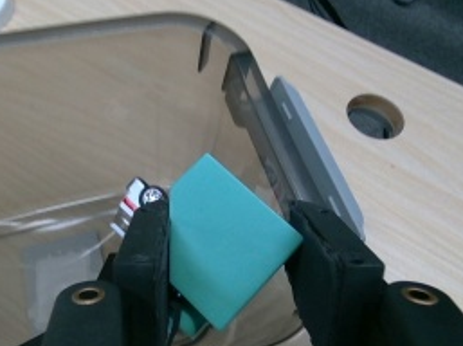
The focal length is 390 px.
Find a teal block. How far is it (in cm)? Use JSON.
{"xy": [226, 235], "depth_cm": 9.2}
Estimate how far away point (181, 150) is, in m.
0.264
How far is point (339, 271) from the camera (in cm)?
7.3
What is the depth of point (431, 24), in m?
1.382
